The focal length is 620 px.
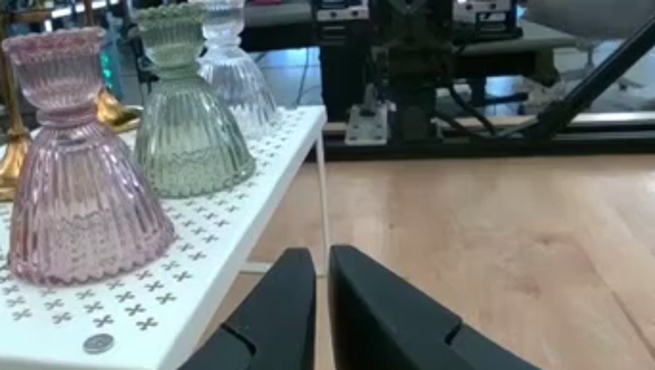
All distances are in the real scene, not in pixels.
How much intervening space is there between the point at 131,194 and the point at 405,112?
1.837 ft

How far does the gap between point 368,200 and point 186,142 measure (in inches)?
14.26

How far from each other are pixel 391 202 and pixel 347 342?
55.1 centimetres

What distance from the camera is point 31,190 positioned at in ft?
0.745

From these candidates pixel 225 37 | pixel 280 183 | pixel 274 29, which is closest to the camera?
pixel 280 183

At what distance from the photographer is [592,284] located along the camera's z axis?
0.477 metres

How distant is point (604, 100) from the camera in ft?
2.668

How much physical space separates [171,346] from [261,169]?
16.1 cm

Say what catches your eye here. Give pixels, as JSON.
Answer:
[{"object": "pink glass", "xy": [83, 173]}]

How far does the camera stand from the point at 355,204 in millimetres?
642

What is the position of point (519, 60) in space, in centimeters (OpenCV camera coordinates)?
(33.2, -21.9, 112.1)

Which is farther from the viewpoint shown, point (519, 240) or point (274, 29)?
point (274, 29)

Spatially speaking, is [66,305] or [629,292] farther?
[629,292]

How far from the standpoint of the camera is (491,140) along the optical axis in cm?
74.9

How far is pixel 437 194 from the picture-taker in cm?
65.4

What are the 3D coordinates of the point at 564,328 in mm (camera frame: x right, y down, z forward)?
(152, 93, 427)

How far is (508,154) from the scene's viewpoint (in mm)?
754

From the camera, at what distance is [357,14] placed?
1.037 m
